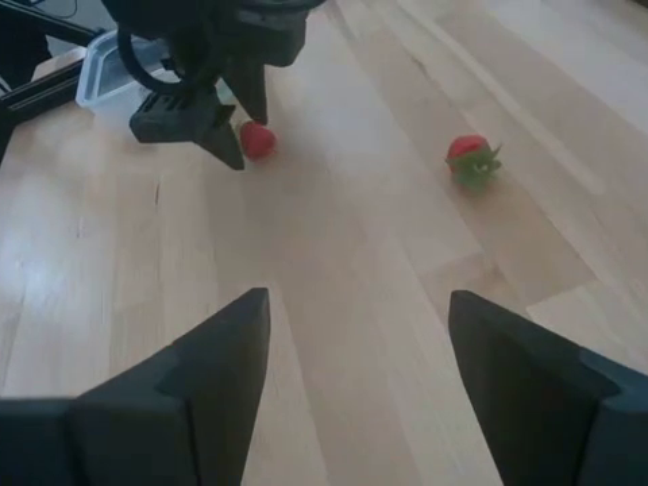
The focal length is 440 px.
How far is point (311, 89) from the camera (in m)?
0.471
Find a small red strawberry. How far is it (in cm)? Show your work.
Pixel: (258, 139)
Opposite edges: (248, 122), (265, 156)
Size in pixels = √((265 − 248)² + (156 − 122)²) = 38 px
Real size ≈ 3.6 cm
Distance = focal length × real size ÷ size in pixels = 440 × 3.6 ÷ 38 = 41.7 cm
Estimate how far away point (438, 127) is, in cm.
37.9
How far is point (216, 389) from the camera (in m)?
0.068
